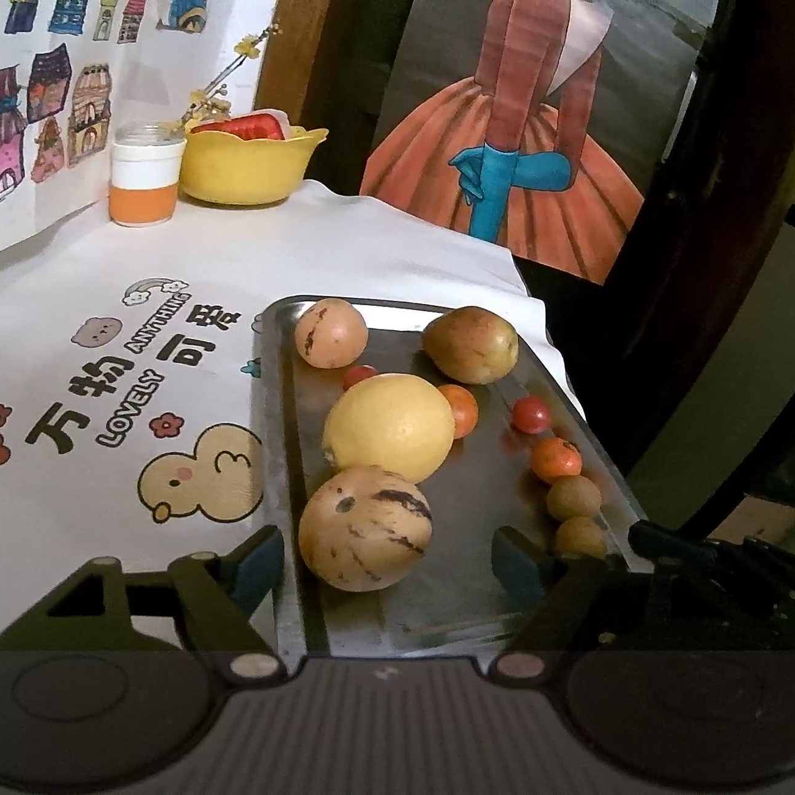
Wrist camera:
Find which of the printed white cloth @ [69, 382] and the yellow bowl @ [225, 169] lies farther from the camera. yellow bowl
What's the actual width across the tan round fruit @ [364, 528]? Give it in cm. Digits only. 4.7
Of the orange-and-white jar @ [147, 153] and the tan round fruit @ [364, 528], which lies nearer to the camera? tan round fruit
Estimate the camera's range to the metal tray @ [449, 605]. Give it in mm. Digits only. 186
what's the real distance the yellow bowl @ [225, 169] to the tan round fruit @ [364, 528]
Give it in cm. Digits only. 46.4
